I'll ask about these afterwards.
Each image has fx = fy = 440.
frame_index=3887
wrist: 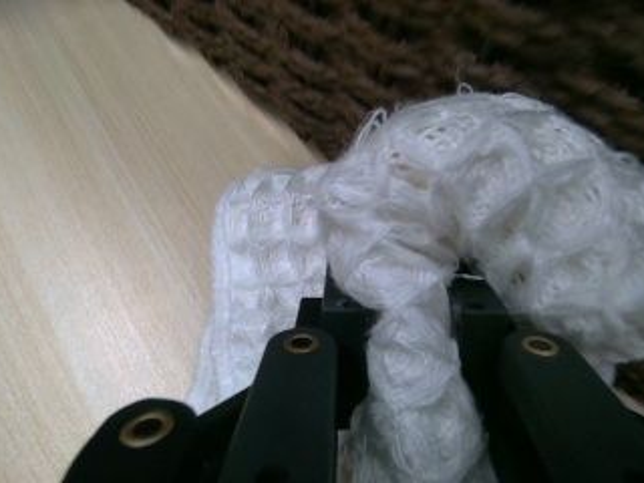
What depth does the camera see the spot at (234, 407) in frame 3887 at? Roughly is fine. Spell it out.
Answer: Seven centimetres
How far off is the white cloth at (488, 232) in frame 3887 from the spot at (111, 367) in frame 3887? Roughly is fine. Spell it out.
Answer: Eleven centimetres
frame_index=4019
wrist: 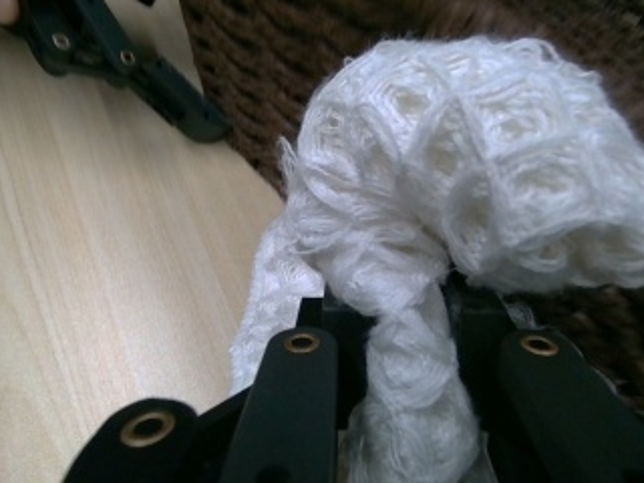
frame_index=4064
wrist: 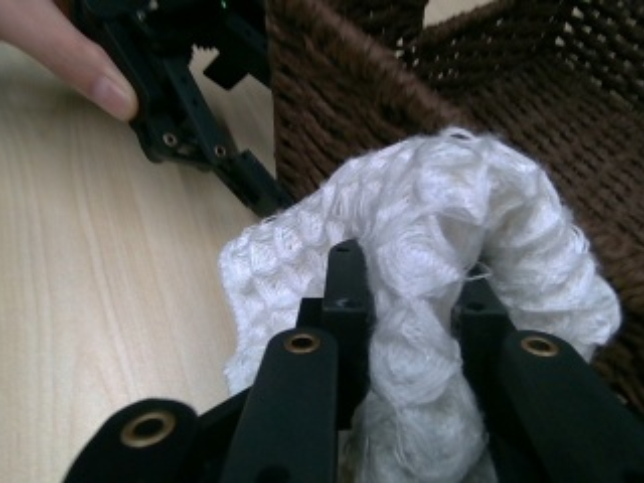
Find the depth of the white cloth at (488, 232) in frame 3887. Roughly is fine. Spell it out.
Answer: Eight centimetres
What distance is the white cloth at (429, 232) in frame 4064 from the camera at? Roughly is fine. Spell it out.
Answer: Eight centimetres
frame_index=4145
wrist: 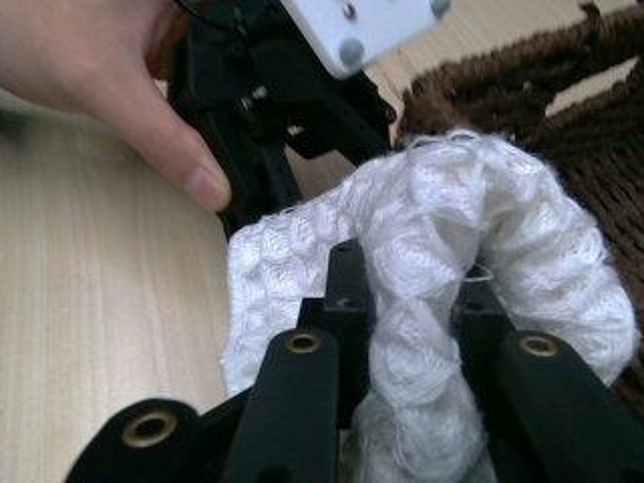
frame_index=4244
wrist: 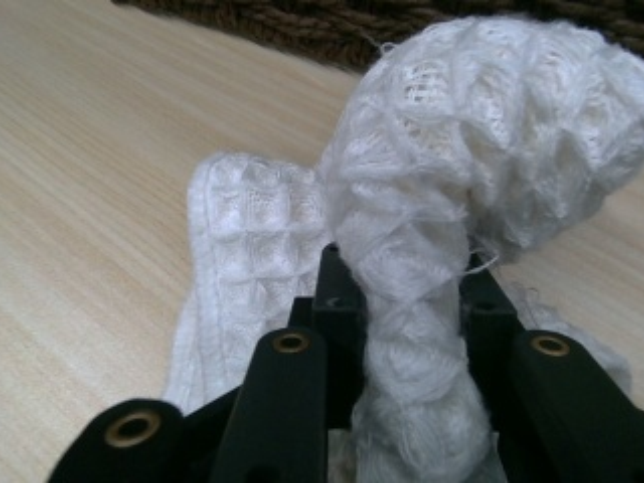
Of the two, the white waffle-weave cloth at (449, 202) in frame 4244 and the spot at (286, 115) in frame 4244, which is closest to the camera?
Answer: The white waffle-weave cloth at (449, 202) in frame 4244
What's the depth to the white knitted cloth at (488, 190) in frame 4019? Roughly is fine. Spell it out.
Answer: Seven centimetres
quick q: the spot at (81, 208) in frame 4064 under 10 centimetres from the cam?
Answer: No
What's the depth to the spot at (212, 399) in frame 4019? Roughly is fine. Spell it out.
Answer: Fifteen centimetres
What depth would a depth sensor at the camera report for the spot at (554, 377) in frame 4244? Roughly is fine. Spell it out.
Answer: Six centimetres
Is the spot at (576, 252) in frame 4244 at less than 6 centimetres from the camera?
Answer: No
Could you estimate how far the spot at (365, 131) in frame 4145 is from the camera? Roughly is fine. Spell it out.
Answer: Nineteen centimetres
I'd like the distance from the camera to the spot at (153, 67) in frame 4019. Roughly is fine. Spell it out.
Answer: Eighteen centimetres
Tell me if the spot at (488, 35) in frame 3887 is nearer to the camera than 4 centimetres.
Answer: No
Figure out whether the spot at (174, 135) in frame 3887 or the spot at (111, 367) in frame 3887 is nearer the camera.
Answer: The spot at (111, 367) in frame 3887
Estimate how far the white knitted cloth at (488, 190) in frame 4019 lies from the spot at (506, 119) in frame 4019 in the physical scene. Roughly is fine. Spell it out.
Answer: One centimetre
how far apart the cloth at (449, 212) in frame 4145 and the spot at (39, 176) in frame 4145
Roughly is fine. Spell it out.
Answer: Twenty-four centimetres
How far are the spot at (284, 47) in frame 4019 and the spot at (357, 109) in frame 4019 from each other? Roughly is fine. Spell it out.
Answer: Six centimetres
